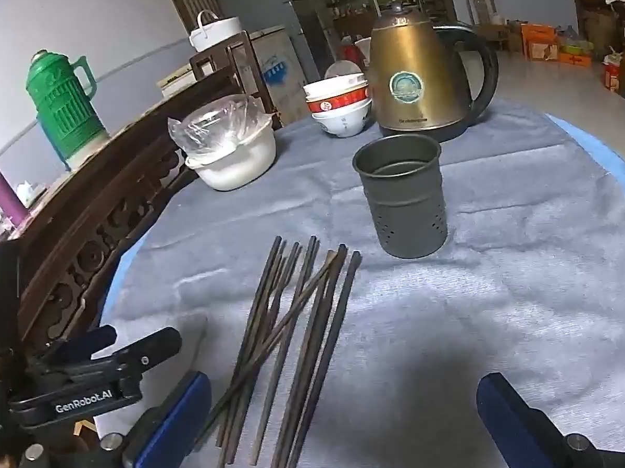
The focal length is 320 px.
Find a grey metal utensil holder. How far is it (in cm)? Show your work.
Location: (412, 203)
Edges: (366, 199), (442, 193)
Span in the image = sqrt((442 - 366)^2 + (199 - 193)^2) = 76 px
Physical span: about 6.9 cm
Depth = focal length * physical span / span in the image = 320 * 6.9 / 76 = 29.1 cm
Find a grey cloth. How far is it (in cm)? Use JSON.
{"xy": [551, 285], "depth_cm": 24.2}
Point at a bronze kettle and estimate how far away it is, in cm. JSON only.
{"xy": [418, 80], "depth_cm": 38.8}
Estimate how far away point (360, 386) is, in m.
0.244
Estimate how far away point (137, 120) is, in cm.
53.7
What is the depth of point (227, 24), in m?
1.321
